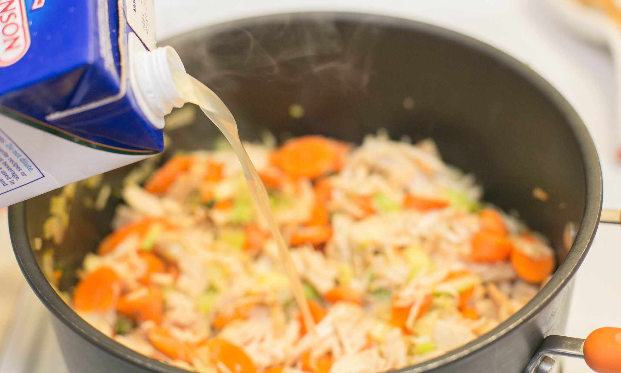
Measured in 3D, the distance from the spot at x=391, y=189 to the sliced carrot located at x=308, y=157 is 0.04 m.
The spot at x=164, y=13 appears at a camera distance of 0.43 m.
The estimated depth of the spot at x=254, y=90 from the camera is 0.36 m.
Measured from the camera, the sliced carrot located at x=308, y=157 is 0.37 m away.
